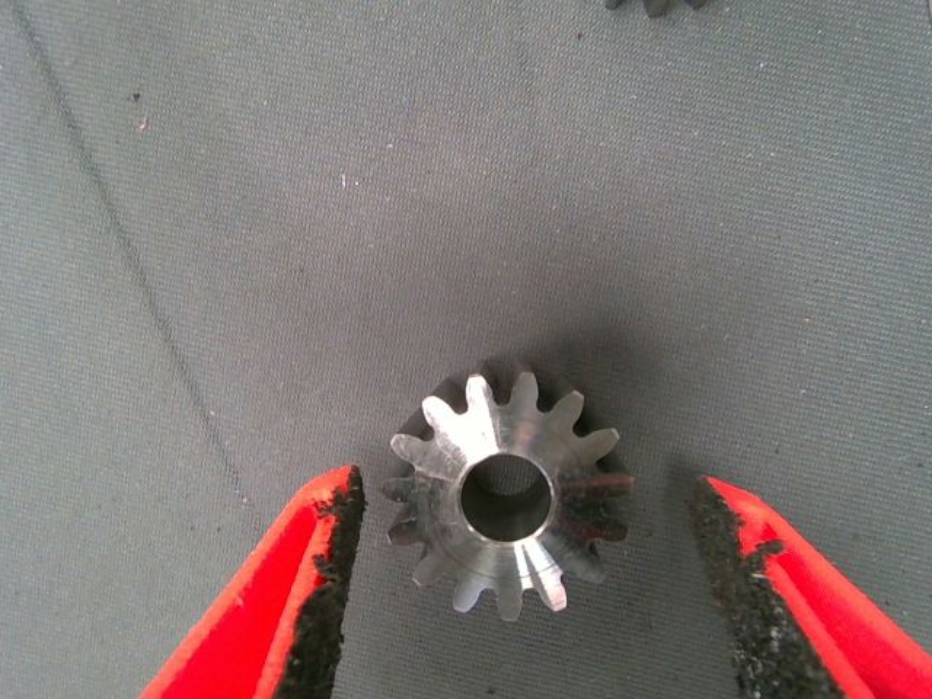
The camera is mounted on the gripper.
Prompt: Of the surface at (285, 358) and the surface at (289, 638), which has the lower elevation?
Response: surface at (285, 358)

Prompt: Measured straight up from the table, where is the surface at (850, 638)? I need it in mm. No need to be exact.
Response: 52

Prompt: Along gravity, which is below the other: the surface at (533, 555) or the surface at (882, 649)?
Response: surface at (533, 555)

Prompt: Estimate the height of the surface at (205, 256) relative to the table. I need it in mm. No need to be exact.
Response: 0

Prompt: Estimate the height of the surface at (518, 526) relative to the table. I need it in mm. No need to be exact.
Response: 19

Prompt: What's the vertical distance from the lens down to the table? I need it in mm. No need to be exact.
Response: 116

